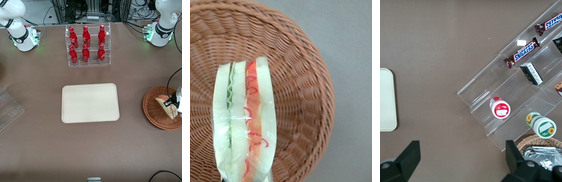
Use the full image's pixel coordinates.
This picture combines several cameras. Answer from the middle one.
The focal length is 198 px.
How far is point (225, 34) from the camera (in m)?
0.28
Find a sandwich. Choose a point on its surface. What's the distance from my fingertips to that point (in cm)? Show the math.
Where the fingertips would meet: pixel (244, 178), depth ≈ 16.3 cm
Sandwich: pixel (244, 138), depth ≈ 14.4 cm
Forward = object depth - fingertip depth = 14.4 - 16.3 = -1.9 cm
Right of the fingertips ≈ 0.1 cm
Down from the fingertips ≈ -3.6 cm
Straight-line distance = √(forward² + right² + down²) = √((-1.9)² + 0.1² + (-3.6)²) = 4.1 cm
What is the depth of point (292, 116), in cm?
30.6
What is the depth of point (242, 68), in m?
0.17
